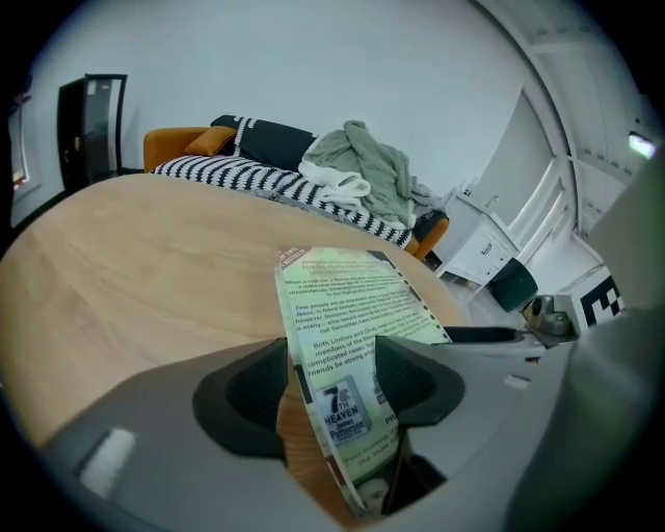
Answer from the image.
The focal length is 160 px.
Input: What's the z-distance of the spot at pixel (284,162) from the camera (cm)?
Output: About 97.6 centimeters.
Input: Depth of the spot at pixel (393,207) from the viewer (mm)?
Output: About 784 millimeters.
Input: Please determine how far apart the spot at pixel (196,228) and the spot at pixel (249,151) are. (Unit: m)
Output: About 1.076 meters.
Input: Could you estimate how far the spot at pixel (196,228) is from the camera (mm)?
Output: About 185 millimeters.
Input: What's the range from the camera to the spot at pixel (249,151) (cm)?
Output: About 89.5 centimeters.
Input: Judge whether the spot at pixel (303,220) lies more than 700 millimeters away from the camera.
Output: No.
